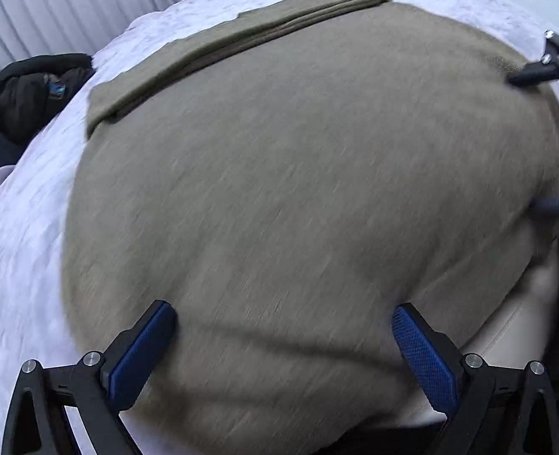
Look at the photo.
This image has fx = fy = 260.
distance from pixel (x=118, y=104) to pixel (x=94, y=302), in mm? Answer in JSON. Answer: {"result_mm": 199}
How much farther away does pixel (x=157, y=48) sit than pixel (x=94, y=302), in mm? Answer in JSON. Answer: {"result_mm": 263}
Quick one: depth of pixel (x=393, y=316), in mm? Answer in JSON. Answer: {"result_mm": 86}
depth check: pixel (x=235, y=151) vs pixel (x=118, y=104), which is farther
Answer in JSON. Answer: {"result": "pixel (x=118, y=104)"}
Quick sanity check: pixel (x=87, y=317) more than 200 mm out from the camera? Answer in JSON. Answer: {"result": false}
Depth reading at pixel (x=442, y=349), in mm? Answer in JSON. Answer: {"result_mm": 64}
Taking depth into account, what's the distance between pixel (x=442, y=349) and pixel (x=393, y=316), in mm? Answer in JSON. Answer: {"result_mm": 24}
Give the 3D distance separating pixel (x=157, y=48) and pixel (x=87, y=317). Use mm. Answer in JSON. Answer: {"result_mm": 484}
